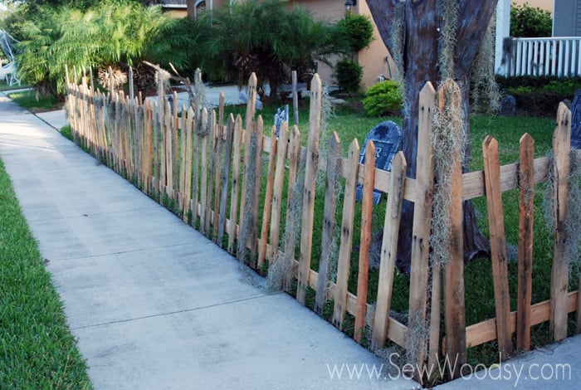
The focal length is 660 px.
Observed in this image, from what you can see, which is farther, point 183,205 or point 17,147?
point 17,147

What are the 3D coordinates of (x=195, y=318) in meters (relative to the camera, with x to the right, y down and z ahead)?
(-0.64, 0.84, 4.45)

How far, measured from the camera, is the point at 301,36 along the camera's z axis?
50.4 ft

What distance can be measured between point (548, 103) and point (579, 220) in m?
9.94

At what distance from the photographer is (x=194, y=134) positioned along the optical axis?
656 centimetres

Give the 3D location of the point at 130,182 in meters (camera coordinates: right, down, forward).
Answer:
(-2.18, -0.18, 8.96)

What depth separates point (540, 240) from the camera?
573 centimetres

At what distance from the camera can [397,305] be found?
4480 mm

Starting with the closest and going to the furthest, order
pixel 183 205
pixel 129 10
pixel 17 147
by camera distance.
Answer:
pixel 183 205
pixel 17 147
pixel 129 10

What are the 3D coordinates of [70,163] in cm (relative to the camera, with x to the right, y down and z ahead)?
(-358, -52, 1066)

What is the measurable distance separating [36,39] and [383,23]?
16.7 m

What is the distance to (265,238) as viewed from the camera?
17.0 feet

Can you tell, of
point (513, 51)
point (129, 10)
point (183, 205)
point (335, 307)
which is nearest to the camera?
point (335, 307)

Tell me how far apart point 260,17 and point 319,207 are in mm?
9414

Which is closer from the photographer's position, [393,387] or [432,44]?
[393,387]

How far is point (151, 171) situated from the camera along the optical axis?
8.12 m

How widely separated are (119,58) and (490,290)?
48.0 ft

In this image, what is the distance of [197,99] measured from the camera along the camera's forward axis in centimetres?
791

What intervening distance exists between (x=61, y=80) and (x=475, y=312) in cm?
1607

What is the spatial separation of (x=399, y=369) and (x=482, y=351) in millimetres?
537

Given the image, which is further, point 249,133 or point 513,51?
point 513,51

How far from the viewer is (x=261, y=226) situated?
6.50m

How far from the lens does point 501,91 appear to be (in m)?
13.8
